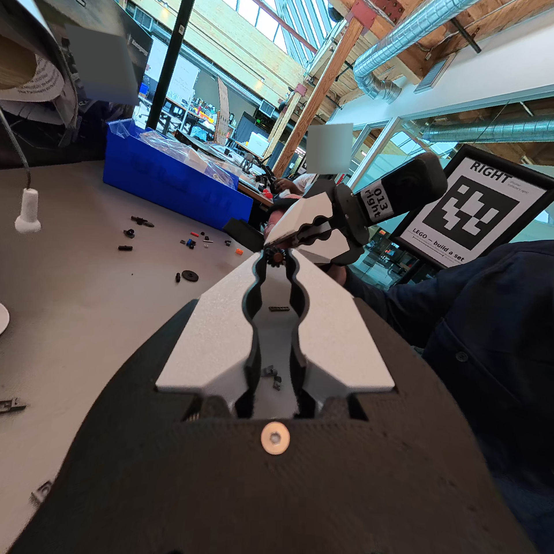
So how much further back is the point at (469, 323) than the point at (536, 406), then?
a: 14.6 cm
b: 8.0 cm
-> b: 8.0 cm
Please compute the straight-line distance between the point at (144, 357) and the point at (536, 406).
a: 21.8 cm
b: 38.0 cm
-> b: 38.0 cm
Give me the direct distance from the point at (505, 420) to the point at (518, 70).
a: 344.2 cm
b: 2816.9 cm
c: 1397.9 cm
d: 693.7 cm
-> a: 344.2 cm
Guess how far the point at (14, 86) is from the lens.
a: 13.8 cm
b: 6.8 cm
-> a: 13.8 cm
